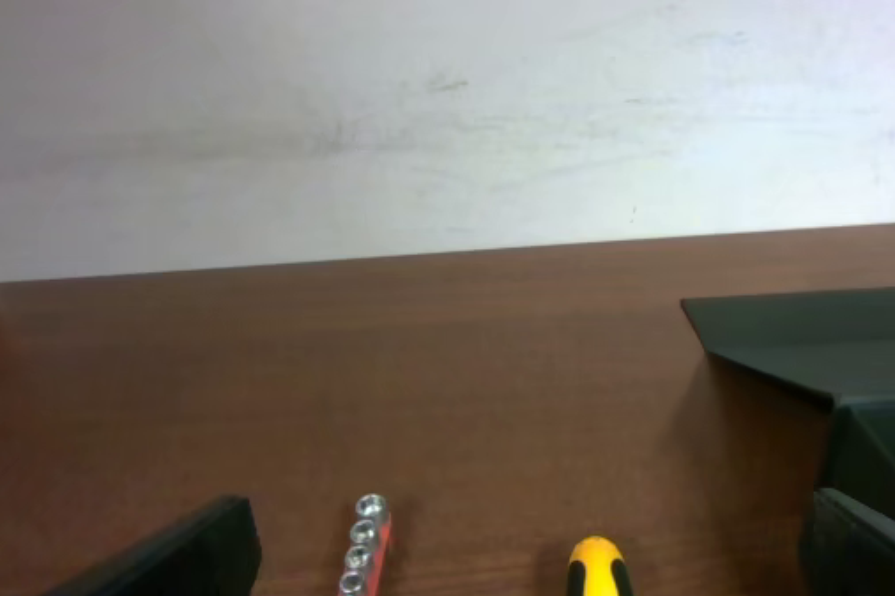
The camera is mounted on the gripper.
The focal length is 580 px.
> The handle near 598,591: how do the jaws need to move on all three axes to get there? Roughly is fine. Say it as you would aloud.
right by three centimetres, then down by thirteen centimetres, then forward by nine centimetres
